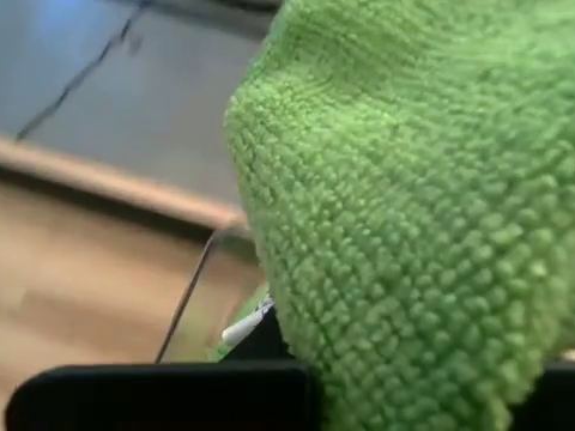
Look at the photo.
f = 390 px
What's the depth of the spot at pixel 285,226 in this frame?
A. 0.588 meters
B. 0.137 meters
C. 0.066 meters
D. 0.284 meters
C. 0.066 meters
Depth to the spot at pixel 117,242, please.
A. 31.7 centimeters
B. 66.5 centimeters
A. 31.7 centimeters
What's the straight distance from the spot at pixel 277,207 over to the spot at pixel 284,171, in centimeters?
0.6 centimeters
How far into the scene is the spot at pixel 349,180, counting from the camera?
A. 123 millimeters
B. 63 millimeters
B. 63 millimeters
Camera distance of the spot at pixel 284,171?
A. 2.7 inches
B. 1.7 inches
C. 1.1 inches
A. 2.7 inches
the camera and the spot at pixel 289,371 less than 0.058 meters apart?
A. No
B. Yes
B. Yes
